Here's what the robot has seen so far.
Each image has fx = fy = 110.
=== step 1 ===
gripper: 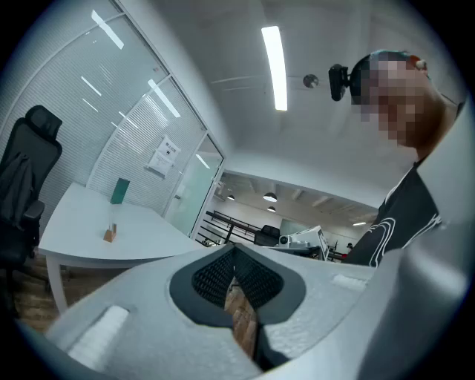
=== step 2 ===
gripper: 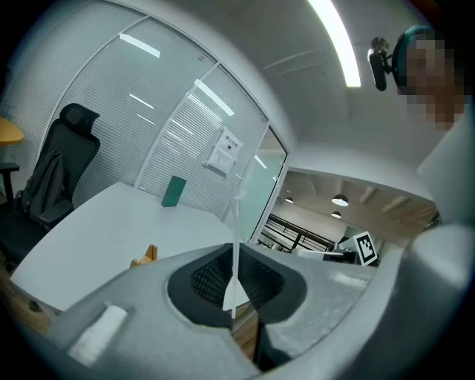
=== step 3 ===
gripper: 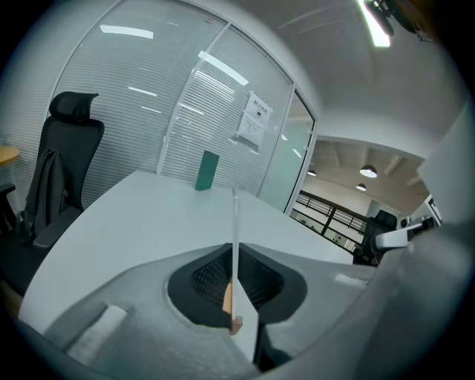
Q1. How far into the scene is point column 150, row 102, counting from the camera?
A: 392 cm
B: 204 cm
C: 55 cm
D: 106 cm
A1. C

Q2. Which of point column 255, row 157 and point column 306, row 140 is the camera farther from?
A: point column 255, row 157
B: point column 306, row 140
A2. B

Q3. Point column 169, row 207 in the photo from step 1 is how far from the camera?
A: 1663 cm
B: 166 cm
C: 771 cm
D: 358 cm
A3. B

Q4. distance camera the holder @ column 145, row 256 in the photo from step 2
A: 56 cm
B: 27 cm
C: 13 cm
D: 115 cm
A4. B

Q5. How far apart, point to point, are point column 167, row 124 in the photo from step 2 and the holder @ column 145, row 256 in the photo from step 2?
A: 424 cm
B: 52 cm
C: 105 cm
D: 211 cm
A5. C

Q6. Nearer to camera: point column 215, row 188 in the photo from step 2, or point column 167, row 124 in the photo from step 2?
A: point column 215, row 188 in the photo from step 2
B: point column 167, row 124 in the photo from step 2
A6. B

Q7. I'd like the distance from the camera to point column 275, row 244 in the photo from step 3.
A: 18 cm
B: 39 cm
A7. B

